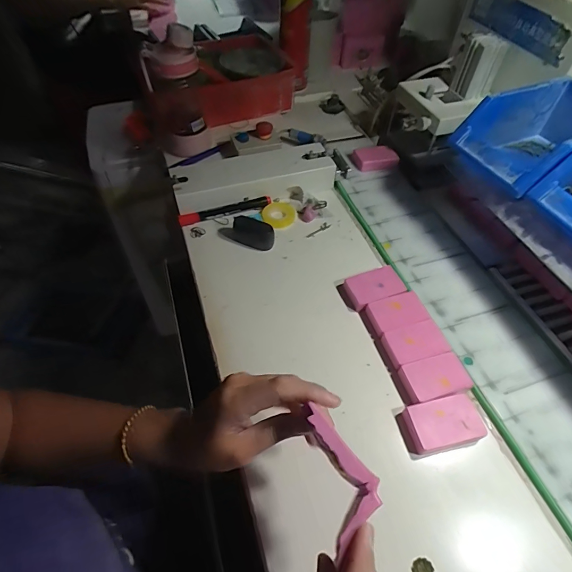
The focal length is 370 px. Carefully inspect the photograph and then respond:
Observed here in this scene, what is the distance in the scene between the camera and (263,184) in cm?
57.0

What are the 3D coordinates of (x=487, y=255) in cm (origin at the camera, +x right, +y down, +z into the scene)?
(29.4, -4.5, 53.8)

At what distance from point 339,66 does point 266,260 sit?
65.7cm

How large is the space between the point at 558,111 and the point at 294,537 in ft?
2.00

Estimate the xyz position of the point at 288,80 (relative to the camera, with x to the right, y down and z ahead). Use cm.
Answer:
(0.6, -40.3, 72.3)

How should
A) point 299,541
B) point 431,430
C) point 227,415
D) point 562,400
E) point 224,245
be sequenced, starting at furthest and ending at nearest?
point 224,245
point 562,400
point 431,430
point 299,541
point 227,415

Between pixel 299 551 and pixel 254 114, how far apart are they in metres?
0.73

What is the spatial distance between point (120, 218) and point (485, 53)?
2.386 ft

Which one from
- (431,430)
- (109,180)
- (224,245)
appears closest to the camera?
(431,430)

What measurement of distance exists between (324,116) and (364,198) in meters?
0.33

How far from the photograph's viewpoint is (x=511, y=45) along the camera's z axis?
21.33 inches

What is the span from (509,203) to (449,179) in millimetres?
225

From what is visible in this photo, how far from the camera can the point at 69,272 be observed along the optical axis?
1.49 meters

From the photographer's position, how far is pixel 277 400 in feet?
0.88

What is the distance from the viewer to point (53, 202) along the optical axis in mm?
1151

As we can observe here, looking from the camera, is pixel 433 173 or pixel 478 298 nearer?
pixel 478 298

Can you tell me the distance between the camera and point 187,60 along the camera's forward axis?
572mm

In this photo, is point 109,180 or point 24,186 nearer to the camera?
point 109,180

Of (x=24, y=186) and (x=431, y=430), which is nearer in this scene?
(x=431, y=430)

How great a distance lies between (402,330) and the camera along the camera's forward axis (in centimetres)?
43.3

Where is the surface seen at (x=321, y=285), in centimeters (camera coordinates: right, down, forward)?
(4.7, 0.0, 49.5)

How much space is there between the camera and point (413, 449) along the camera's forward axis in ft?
1.21

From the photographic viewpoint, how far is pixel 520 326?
17.85 inches
